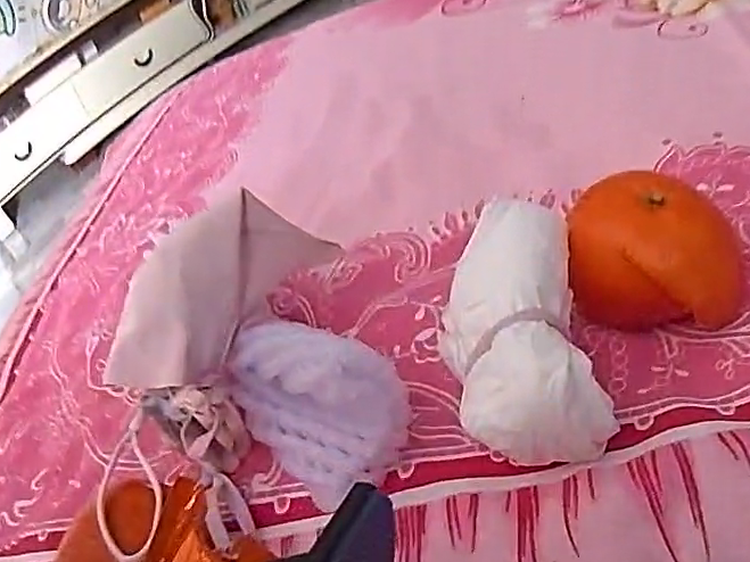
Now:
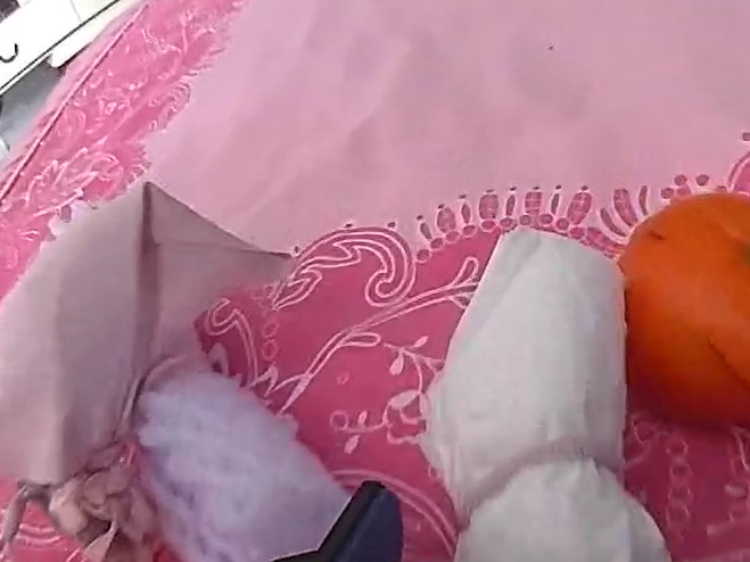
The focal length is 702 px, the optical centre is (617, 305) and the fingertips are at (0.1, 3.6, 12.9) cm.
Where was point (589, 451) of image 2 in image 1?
[542, 316]
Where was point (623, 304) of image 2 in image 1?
[565, 240]
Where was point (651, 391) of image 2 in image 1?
[595, 305]
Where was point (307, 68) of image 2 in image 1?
[333, 130]
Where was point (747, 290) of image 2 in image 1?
[645, 223]
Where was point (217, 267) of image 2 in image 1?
[290, 253]
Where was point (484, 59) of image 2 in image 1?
[471, 111]
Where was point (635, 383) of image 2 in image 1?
[580, 295]
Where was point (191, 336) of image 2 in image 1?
[267, 308]
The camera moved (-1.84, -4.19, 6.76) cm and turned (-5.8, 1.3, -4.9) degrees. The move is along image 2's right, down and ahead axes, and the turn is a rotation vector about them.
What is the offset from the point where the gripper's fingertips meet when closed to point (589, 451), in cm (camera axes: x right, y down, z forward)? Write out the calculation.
Match in image 1: (542, 316)
Lens distortion: small
With the camera's turn undone = (542, 316) rotated by (5.8, -1.3, 4.9) degrees = (528, 238)
Disparity in y = 238 − 451 = -213 px
Pixels from centre = 238 − 305 = -67 px
Depth = (focal length × move down − pixels from centre × move ahead) ÷ disparity = (702 × (-4.19) − (-67) × 6.76) ÷ (-213) = (-2941.38 − (-452.92)) ÷ (-213) = -2488.46 ÷ (-213) = 11.7 cm
Right of the camera = (x − centre x) × depth ÷ focal length = (589 − 617) × 11.7 ÷ 702 = -0.5 cm
Down from the camera = (y − centre y) × depth ÷ focal length = (451 − 305) × 11.7 ÷ 702 = 2.4 cm
From the fingertips = (right, down, depth) − fingertips = (-0.5, 2.4, 11.7) − (0.1, 3.6, 12.9) = (-0.6, -1.2, -1.2) cm
Between the fingers? maybe
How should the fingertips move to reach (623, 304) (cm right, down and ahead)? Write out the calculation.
Match in image 1: (565, 240)
Lens distortion: small
With the camera's turn undone = (565, 240) rotated by (5.8, -1.3, 4.9) degrees = (557, 162)
Disparity in y = 162 − 304 = -142 px
Pixels from centre = 162 − 305 = -143 px
Depth = (focal length × move down − pixels from centre × move ahead) ÷ disparity = (702 × (-4.19) − (-143) × 6.76) ÷ (-142) = (-2941.38 − (-966.68)) ÷ (-142) = -1974.7 ÷ (-142) = 13.9 cm
Right of the camera = (x − centre x) × depth ÷ focal length = (623 − 617) × 13.9 ÷ 702 = 0.1 cm
Down from the camera = (y − centre y) × depth ÷ focal length = (304 − 305) × 13.9 ÷ 702 = 0.0 cm
From the fingertips = (right, down, depth) − fingertips = (0.1, 0.0, 13.9) − (0.1, 3.6, 12.9) = (0.0, -3.6, 1.0) cm
Between the fingers? no
